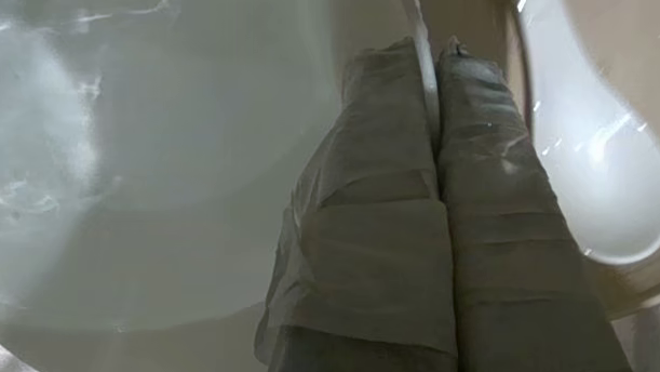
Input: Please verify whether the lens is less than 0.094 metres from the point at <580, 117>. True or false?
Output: False
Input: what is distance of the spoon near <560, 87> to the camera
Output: 22.4 centimetres
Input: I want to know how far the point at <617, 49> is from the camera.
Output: 22.6 centimetres
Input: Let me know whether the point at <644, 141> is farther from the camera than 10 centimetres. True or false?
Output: True
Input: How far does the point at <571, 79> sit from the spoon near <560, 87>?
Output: 0.5 centimetres
